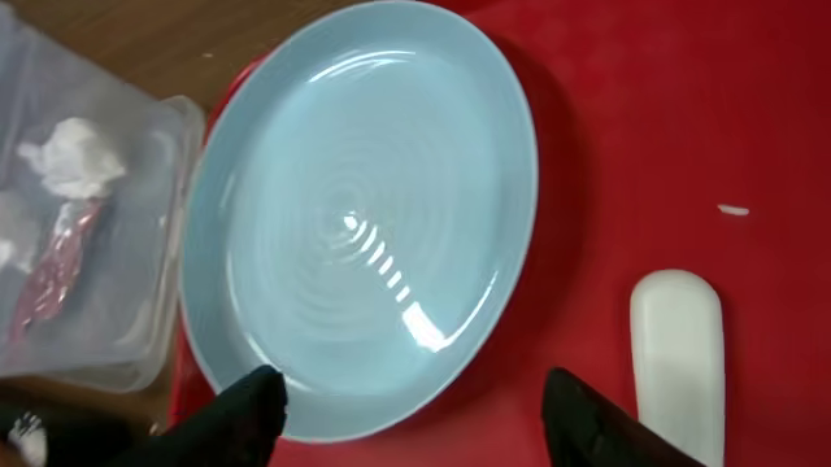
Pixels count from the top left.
the spoon at (677, 344) offset from fingertips along pointing direction = 21 millimeters
remaining stroke from the fingertips to the tissue at (72, 148) = 216 millimeters
L/R of the spoon at (677, 344) w.r.t. gripper = right
the tissue at (72, 148) alignment move from the tool axis = left 239 millimeters / up 3 millimeters
